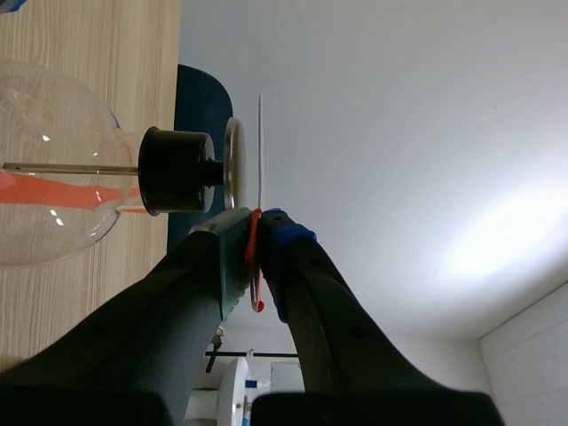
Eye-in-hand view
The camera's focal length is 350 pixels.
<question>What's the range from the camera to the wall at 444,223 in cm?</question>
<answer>147.3 cm</answer>
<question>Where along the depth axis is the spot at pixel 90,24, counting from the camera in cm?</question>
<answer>30.9 cm</answer>
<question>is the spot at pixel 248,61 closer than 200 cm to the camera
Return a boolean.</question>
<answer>true</answer>
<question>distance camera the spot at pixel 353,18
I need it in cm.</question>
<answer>86.1 cm</answer>
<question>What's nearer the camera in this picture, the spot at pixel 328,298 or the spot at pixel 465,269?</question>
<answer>the spot at pixel 328,298</answer>
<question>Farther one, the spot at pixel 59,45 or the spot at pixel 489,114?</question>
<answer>the spot at pixel 489,114</answer>
